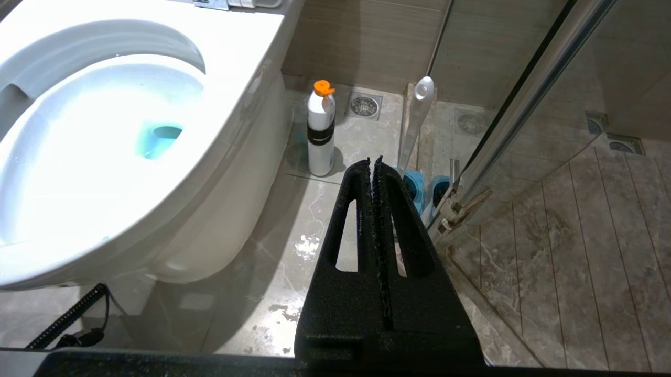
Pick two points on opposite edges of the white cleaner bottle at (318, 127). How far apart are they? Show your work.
Actual size ≈ 5.8 cm
Opposite edges: (307, 127), (334, 128)
Size in pixels = √((334 - 307)² + (128 - 127)²) = 27 px
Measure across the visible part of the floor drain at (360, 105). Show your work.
Actual size ≈ 9.4 cm
Opposite edges: (348, 103), (379, 108)
Size in pixels = √((379 - 348)² + (108 - 103)²) = 31 px
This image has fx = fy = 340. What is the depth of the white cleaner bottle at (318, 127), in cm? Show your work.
Distance = focal length × actual size / size in pixels = 340 × 5.8 / 27 = 73.0 cm
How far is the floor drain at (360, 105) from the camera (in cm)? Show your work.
Distance = focal length × actual size / size in pixels = 340 × 9.4 / 31 = 103.1 cm
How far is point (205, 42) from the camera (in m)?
0.496
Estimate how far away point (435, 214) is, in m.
0.536
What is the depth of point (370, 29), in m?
0.881
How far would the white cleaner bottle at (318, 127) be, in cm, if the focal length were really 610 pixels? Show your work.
Distance = focal length × actual size / size in pixels = 610 × 5.8 / 27 = 131.0 cm
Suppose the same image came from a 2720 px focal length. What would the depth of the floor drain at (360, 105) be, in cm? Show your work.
Distance = focal length × actual size / size in pixels = 2720 × 9.4 / 31 = 824.8 cm
